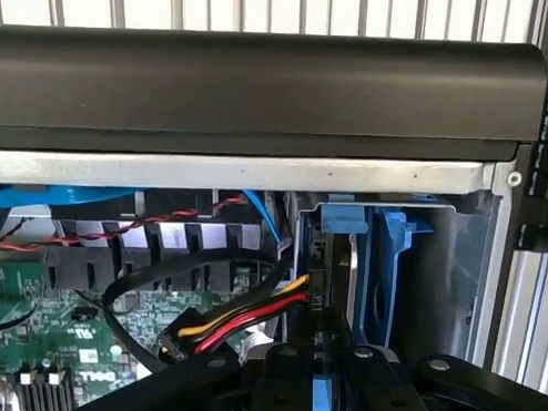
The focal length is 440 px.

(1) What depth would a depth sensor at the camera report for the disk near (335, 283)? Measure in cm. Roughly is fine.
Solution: roughly 17 cm
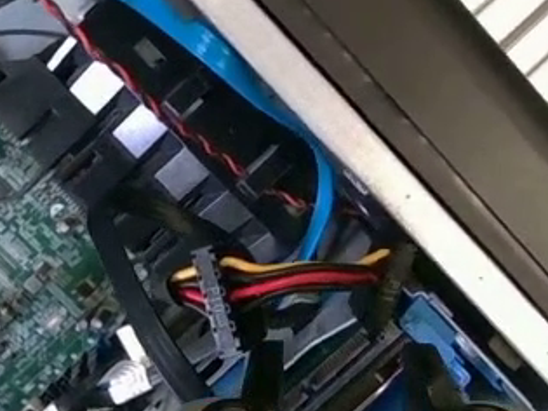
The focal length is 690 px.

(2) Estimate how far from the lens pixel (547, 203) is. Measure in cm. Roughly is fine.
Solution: roughly 17 cm
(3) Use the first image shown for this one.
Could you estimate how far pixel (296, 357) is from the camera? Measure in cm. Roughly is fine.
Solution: roughly 11 cm
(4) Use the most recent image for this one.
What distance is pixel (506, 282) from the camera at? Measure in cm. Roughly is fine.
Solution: roughly 17 cm
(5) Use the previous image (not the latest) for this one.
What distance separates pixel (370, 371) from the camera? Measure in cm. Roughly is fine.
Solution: roughly 10 cm
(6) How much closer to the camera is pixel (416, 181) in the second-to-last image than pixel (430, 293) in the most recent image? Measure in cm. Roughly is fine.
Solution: 5 cm
